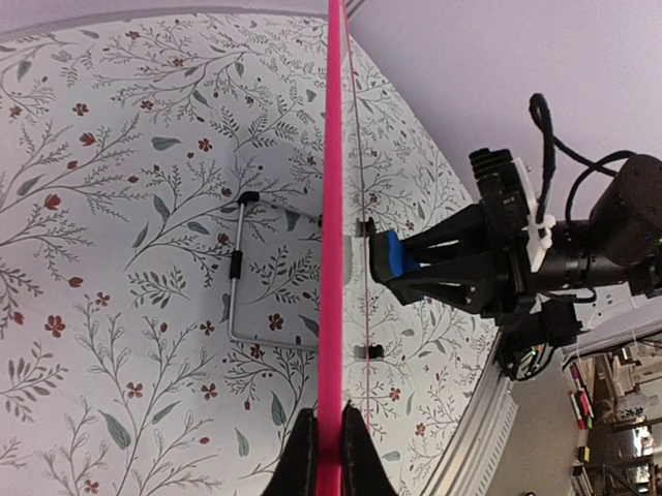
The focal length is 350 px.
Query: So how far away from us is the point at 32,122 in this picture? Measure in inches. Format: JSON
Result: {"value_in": 9.4}
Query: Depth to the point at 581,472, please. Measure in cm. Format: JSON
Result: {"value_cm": 58.2}
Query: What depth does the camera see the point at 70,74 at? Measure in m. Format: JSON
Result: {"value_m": 0.278}
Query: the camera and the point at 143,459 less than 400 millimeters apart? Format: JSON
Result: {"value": true}
